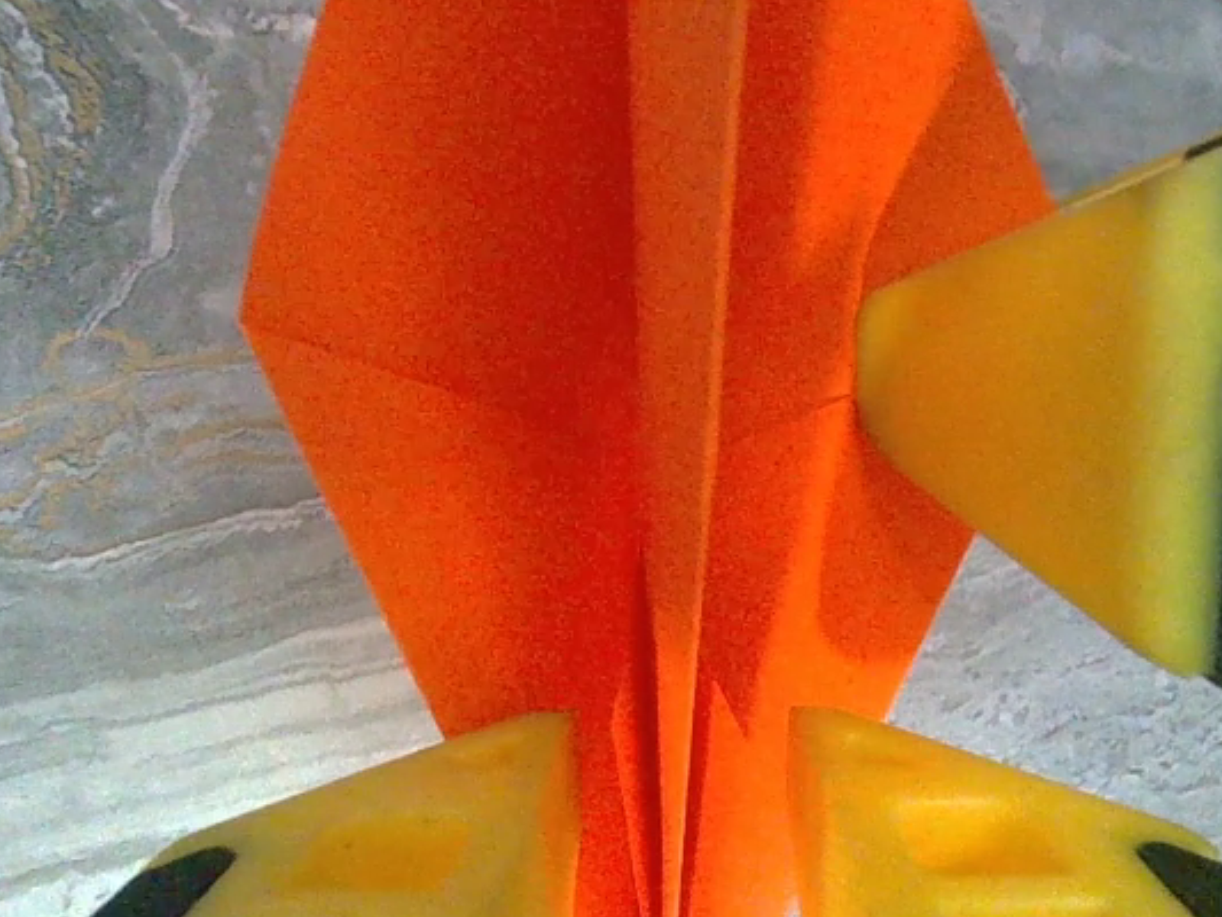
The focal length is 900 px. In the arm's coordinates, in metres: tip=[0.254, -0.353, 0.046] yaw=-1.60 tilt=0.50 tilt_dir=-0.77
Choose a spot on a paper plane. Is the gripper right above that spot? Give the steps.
Paper plane: at (496, 328)
Where the gripper would land: (602, 664)
Offset right in the image ≈ -0.014 m
Offset up in the image ≈ 0.045 m
Image right, in the arm's axes = (cos(yaw), sin(yaw)) = (cos(-1.60), sin(-1.60)) = (-0.029, -1.000)
Image up, in the arm's axes = (-sin(yaw), cos(yaw)) = (1.000, -0.029)
Move = offset right × image right + offset up × image up = -0.014 × (-0.029, -1.000) + 0.045 × (1.000, -0.029) = (0.045, 0.013) m
New position = tip + move = (0.254, -0.353) + (0.045, 0.013) = (0.299, -0.340) m
Distance to move = √(0.045² + 0.013²) = 0.047 m
Lined up (within 0.02 m)? 0.047 ≥ 0.02, so no
